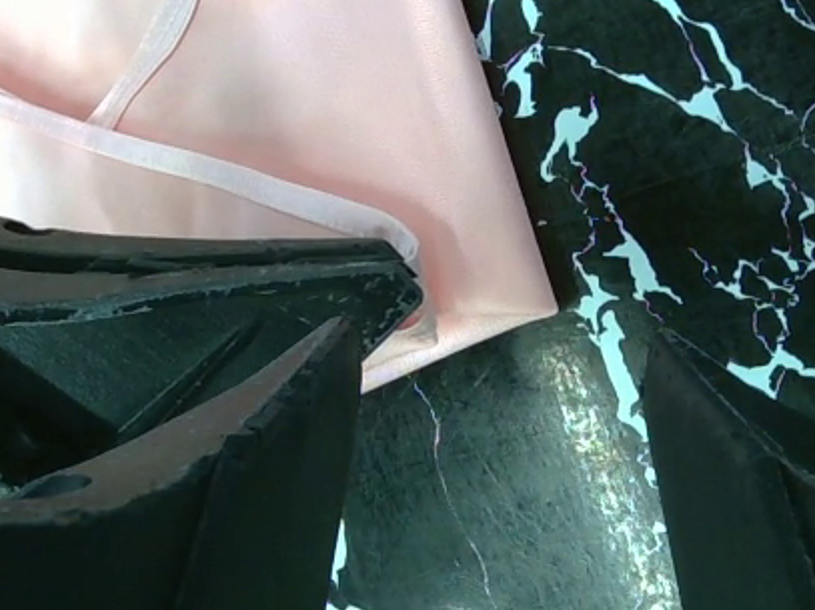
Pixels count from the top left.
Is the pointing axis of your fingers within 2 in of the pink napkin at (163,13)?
Nope

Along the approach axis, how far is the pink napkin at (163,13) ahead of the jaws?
14.4 cm or so.

